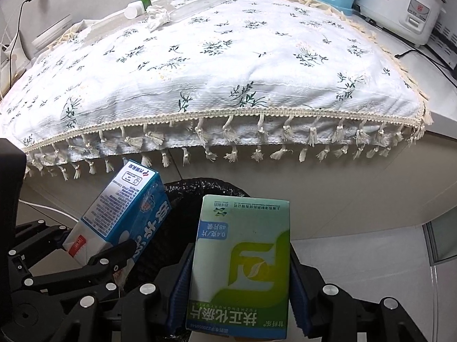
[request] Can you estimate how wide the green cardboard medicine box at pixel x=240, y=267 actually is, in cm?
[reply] About 4.6 centimetres.
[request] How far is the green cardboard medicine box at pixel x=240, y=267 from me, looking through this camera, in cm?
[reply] About 9.6 centimetres.
